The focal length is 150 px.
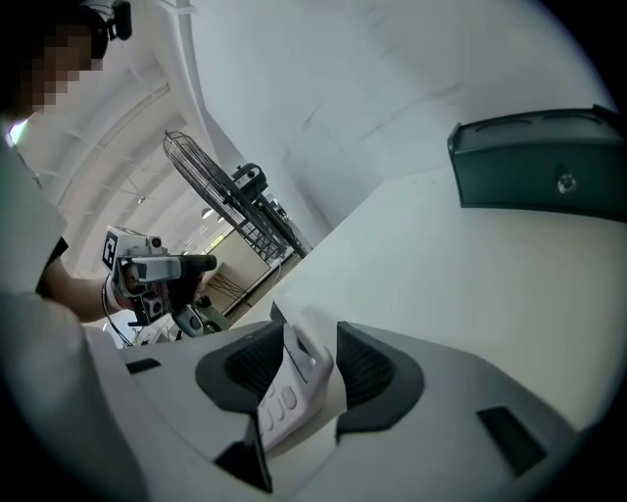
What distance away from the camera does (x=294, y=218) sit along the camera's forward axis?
54.09 inches

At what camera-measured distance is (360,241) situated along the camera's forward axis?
0.240 m

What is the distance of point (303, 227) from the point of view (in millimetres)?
1365

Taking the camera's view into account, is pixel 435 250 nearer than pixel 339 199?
Yes

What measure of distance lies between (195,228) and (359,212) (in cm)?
677.5

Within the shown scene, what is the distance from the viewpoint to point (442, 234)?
0.460 ft

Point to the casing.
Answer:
[290, 377]

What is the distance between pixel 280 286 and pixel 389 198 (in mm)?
291

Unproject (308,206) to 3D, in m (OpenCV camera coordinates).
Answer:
(-0.016, -0.277, 0.929)

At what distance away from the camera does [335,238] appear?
30.1 cm

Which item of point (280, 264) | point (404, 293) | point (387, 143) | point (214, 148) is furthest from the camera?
point (280, 264)

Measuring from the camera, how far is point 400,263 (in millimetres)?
157

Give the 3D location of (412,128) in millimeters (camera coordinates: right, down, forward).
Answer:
(211, -248, 218)

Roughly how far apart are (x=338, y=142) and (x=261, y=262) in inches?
95.67

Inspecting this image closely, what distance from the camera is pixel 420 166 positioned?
0.863 feet

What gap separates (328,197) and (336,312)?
0.608m

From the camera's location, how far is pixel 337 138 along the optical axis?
388 mm

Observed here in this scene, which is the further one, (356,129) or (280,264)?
(280,264)
